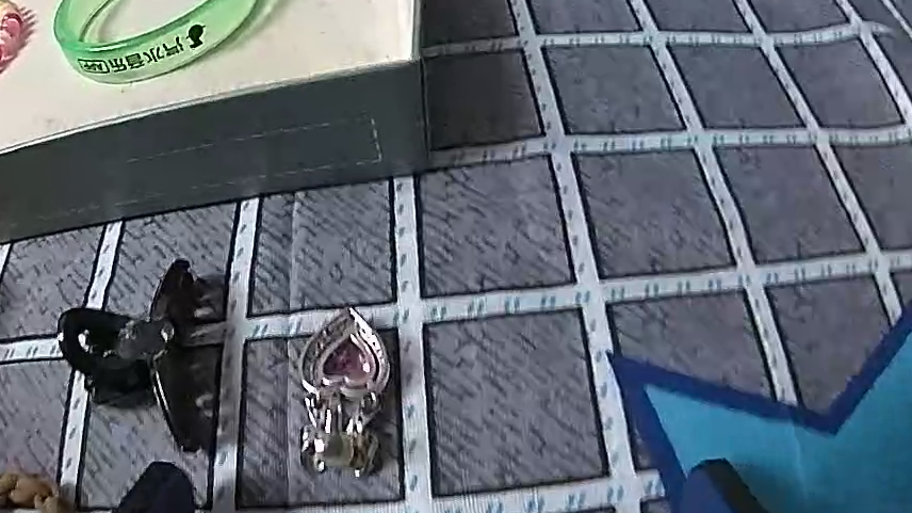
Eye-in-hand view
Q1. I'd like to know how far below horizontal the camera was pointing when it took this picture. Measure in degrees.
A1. Roughly 57 degrees

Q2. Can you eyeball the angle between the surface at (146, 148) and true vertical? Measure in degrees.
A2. Roughly 2 degrees

